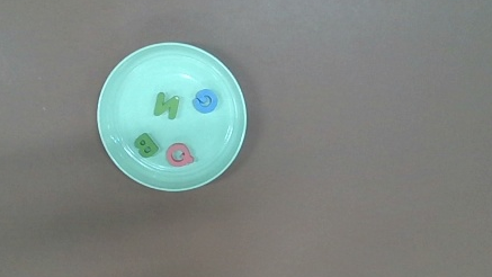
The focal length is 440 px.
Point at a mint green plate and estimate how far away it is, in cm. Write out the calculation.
Location: (172, 108)
Edges: (98, 117), (246, 117)
Apparent span = 246 - 98 = 148 px
True span: about 19.7 cm
Depth = focal length * true span / apparent span = 440 * 19.7 / 148 = 58.6 cm
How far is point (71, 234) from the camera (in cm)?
64.8
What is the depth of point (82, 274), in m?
0.662
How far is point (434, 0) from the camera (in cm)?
55.4
